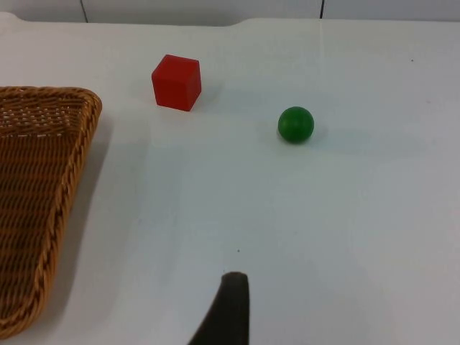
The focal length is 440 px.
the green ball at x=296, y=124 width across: 4.3 cm
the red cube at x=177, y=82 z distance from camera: 54.8 cm
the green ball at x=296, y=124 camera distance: 51.3 cm
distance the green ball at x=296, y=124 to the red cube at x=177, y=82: 15.9 cm
